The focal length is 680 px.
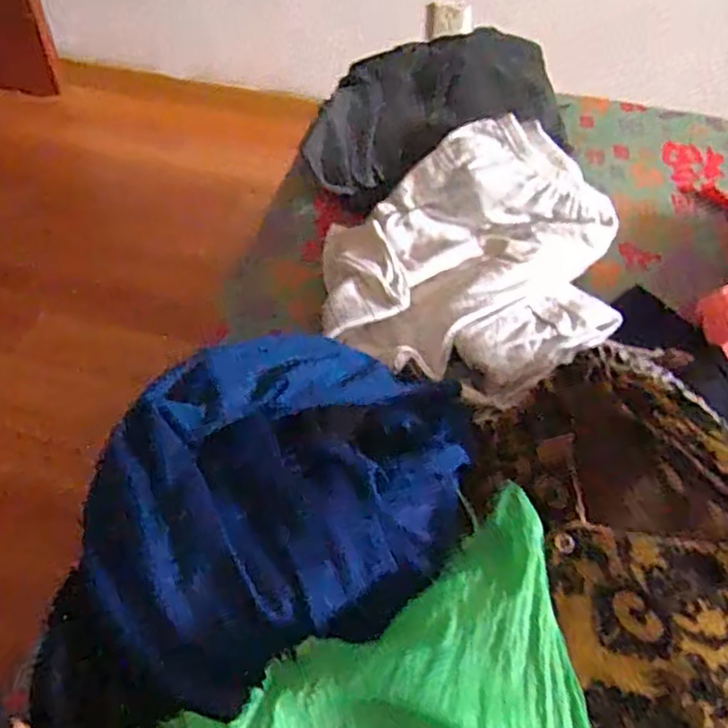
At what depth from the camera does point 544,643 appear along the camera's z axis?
0.44 meters

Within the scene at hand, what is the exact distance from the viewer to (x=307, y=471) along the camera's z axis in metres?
0.51

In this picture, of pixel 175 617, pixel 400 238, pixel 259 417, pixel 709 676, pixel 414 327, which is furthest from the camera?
pixel 400 238

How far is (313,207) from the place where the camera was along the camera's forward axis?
0.92 m

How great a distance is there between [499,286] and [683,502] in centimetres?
34.3

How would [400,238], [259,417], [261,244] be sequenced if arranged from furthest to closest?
1. [261,244]
2. [400,238]
3. [259,417]

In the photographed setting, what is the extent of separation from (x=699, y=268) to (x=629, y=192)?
158 millimetres

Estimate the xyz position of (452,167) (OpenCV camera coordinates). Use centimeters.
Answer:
(10.9, -24.1, 83.7)

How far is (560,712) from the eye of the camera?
424mm

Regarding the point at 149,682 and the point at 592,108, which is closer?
the point at 149,682

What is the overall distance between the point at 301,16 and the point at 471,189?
0.73 m

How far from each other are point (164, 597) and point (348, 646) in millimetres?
140

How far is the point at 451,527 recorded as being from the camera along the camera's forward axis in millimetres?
485

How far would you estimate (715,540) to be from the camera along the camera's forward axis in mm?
451

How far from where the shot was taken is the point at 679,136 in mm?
1009

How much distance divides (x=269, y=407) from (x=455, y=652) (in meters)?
0.23

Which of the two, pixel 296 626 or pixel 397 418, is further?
pixel 397 418

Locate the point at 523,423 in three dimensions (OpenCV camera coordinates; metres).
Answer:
(0.130, 0.048, 0.558)

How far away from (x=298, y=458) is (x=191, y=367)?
0.12m

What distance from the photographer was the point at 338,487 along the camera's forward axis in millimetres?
508

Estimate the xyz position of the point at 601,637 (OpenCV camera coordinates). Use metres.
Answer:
(0.157, 0.181, 0.453)

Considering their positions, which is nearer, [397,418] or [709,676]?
[709,676]

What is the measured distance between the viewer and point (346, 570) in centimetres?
48.5
